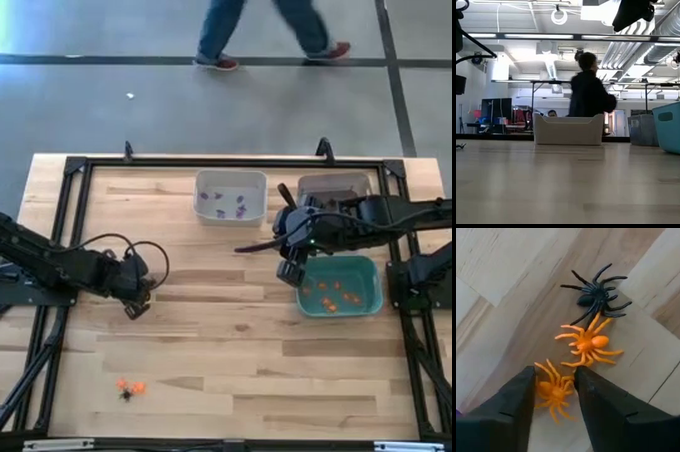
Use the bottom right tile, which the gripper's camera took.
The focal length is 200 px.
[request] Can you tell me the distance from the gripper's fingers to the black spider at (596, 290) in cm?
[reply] 4.9
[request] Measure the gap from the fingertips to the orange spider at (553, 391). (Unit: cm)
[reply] 1.1
